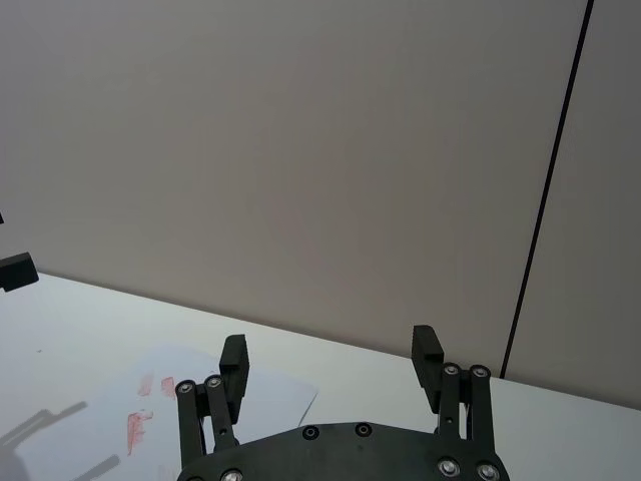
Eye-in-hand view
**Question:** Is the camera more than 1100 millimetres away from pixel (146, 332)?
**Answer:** No.

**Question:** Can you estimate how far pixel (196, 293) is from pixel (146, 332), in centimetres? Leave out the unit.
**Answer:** 9.9

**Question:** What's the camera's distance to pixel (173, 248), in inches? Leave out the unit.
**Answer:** 21.6

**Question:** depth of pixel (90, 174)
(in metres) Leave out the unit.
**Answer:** 0.553

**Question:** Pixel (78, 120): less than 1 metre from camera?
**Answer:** Yes.

